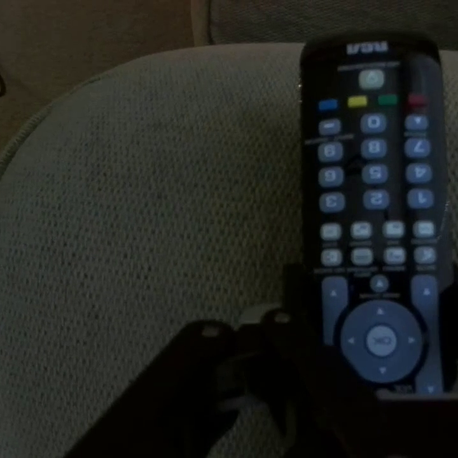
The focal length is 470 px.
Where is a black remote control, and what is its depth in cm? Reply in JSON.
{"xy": [377, 252], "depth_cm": 15.3}
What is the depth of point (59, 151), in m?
0.21
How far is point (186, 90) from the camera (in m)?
0.22
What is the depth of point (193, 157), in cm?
19.5
